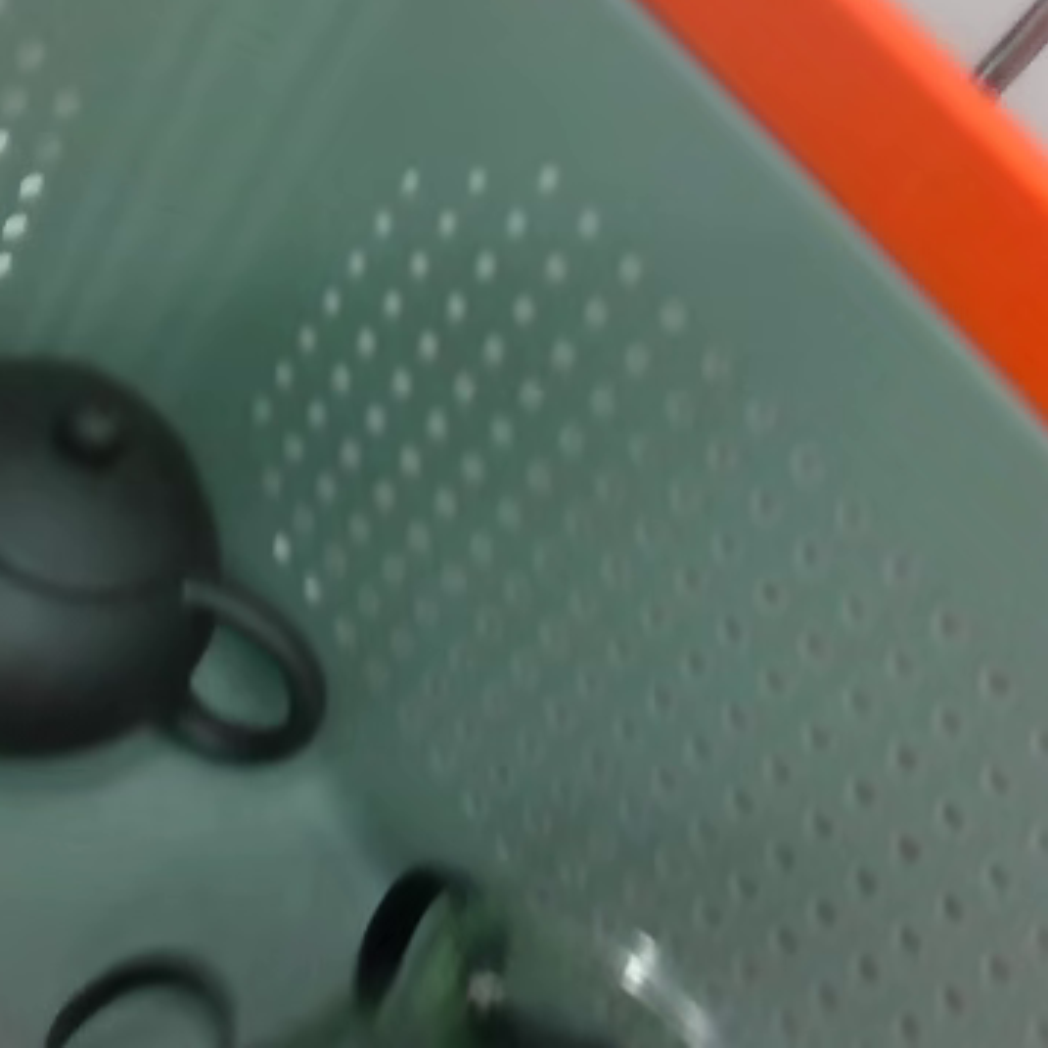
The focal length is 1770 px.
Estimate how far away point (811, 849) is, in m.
0.280
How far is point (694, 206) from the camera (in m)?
0.272
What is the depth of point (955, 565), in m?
0.253
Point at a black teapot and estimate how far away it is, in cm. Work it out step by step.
Position in the image: (7, 541)
Endpoints: (42, 752), (91, 371)
Span in pixels = sqrt((91 - 42)**2 + (752 - 371)**2) = 384 px
True span ~ 7.1 cm
Depth = focal length * true span / span in pixels = 1770 * 7.1 / 384 = 32.7 cm
